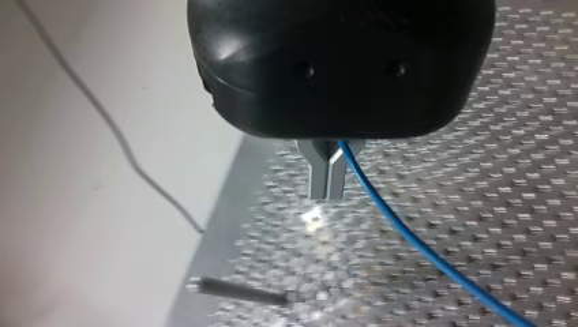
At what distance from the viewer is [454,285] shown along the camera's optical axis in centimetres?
36.4

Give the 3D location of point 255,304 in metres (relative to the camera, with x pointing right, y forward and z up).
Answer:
(-0.038, 0.415, -0.128)

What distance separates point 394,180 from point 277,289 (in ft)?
0.53

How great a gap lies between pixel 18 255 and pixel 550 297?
5.054ft

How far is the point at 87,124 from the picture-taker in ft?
4.81

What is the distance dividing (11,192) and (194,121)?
74.5 centimetres

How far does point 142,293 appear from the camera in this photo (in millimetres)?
1185

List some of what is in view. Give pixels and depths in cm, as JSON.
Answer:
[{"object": "thin post", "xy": [239, 292], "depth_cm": 33.0}]

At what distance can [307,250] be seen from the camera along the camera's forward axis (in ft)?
1.37

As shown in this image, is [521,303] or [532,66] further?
[532,66]

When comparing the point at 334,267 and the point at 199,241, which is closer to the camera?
the point at 334,267

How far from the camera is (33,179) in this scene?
4.821 feet

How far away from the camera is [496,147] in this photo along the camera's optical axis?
0.40m

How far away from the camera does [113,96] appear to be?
147.4 centimetres

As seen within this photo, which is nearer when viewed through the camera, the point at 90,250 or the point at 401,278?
the point at 401,278

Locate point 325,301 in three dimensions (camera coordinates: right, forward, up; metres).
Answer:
(0.030, 0.394, -0.119)

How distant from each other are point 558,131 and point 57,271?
1393 millimetres

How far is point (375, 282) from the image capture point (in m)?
0.39
